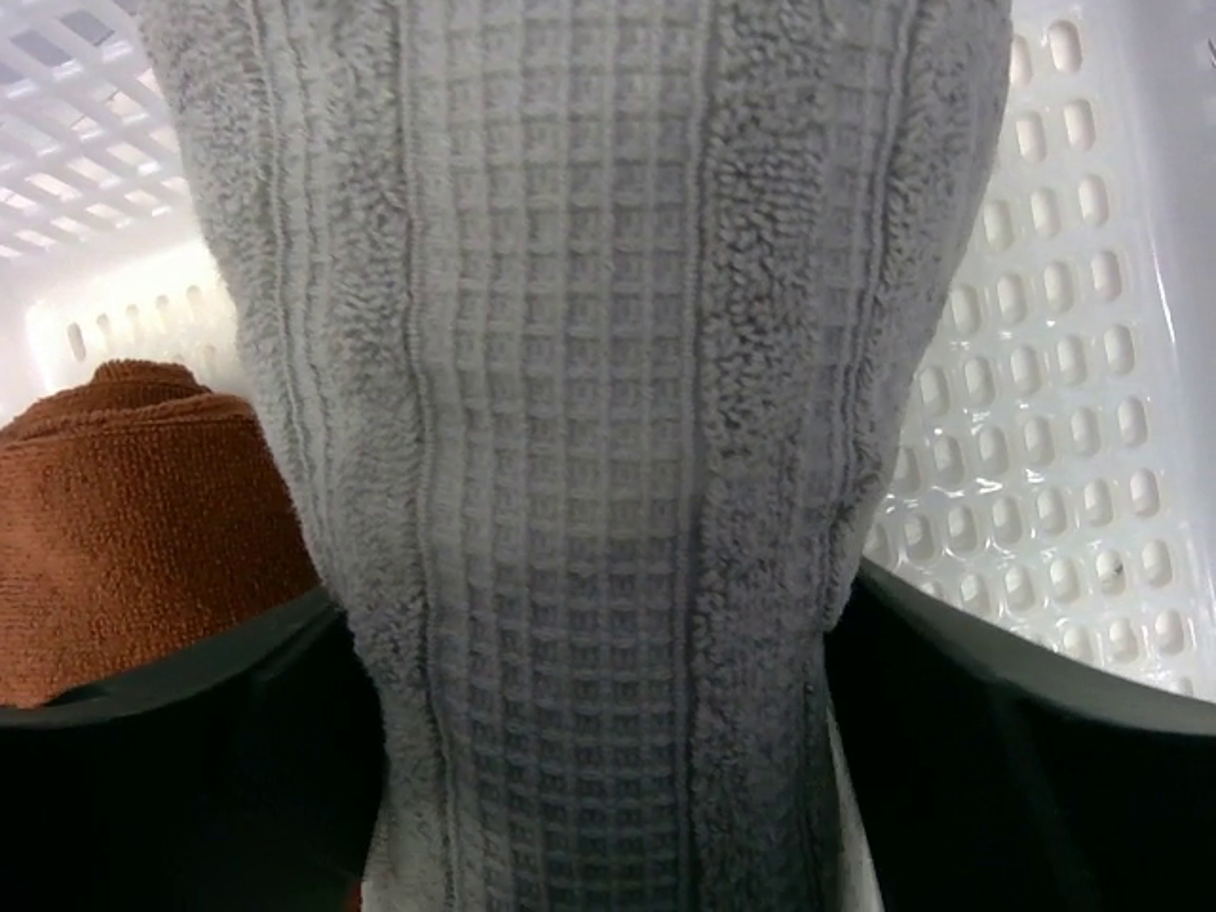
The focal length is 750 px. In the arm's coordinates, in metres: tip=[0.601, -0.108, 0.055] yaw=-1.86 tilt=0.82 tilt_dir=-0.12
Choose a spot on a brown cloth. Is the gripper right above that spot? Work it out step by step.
Brown cloth: at (149, 531)
Where the gripper would land: (616, 557)
Error right in the image ≈ -0.078 m
Error up in the image ≈ 0.008 m
Image right, in the arm's axes = (cos(yaw), sin(yaw)) = (cos(-1.86), sin(-1.86)) = (-0.285, -0.958)
Image up, in the arm's axes = (-sin(yaw), cos(yaw)) = (0.958, -0.285)
Move = error right · image right + error up · image up = -0.078 · (-0.285, -0.958) + 0.008 · (0.958, -0.285) = (0.030, 0.072) m
Goal = tip + move = (0.601, -0.108) + (0.030, 0.072) = (0.631, -0.036) m
Distance to move = √(0.030² + 0.072²) = 0.078 m
Lined up (within 0.02 m)? 0.078 ≥ 0.02, so no
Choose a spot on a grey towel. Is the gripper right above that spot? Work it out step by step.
Grey towel: at (589, 270)
Where the gripper would land: (616, 557)
Error right in the image ≈ 0.011 m (as if seen from straight overhead; perspective puts the point's pixel left of the landing spot)
Error up in the image ≈ 0.042 m
Image right, in the arm's axes = (cos(yaw), sin(yaw)) = (cos(-1.86), sin(-1.86)) = (-0.285, -0.958)
Image up, in the arm's axes = (-sin(yaw), cos(yaw)) = (0.958, -0.285)
Move = error right · image right + error up · image up = 0.011 · (-0.285, -0.958) + 0.042 · (0.958, -0.285) = (0.037, -0.023) m
Goal = tip + move = (0.601, -0.108) + (0.037, -0.023) = (0.638, -0.131) m
Distance to move = √(0.037² + (-0.023)²) = 0.044 m
Lined up (within 0.02 m)? 0.044 ≥ 0.02, so no
